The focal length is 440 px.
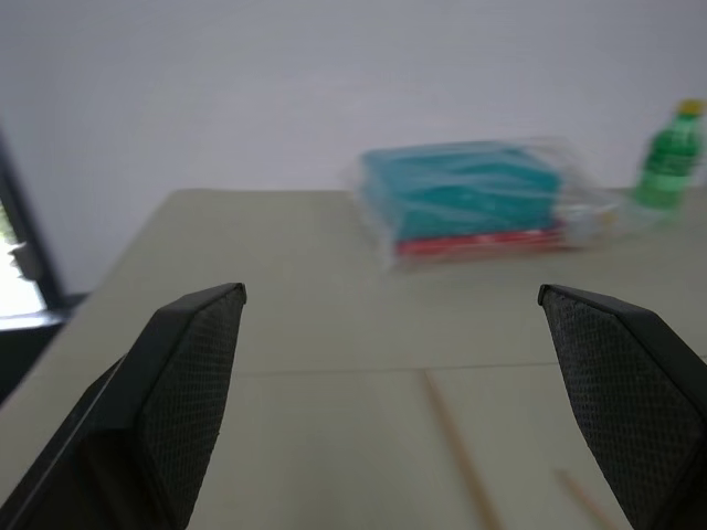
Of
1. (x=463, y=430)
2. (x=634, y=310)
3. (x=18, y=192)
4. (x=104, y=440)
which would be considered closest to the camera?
(x=104, y=440)

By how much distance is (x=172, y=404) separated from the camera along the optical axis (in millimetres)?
65

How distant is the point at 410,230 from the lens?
1.643 feet

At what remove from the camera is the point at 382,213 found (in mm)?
514

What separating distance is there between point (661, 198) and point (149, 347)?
2.240ft

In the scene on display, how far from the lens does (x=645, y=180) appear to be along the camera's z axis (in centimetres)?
58.7

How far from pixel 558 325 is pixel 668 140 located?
0.599 metres

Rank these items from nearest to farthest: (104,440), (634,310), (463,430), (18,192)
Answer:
1. (104,440)
2. (634,310)
3. (463,430)
4. (18,192)

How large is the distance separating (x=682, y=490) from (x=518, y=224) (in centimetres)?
48.8

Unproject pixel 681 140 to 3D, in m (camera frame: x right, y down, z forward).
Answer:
(0.406, -0.158, 0.535)

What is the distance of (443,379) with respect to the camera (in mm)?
325

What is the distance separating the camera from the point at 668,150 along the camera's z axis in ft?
1.800

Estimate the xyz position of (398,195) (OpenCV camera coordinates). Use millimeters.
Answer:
(52, -83, 504)

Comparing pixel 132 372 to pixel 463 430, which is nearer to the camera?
pixel 132 372

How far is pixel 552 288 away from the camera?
0.099 m

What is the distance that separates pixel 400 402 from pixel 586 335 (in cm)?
23.6

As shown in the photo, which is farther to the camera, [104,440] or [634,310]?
[634,310]

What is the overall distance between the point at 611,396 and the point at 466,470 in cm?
20.7

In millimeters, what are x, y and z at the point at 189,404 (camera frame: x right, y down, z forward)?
(-26, 22, 70)

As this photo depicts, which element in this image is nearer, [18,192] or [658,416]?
[658,416]

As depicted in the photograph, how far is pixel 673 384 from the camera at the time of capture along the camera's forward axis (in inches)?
2.42

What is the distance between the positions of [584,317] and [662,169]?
61.3 centimetres

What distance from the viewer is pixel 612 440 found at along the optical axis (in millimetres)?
75
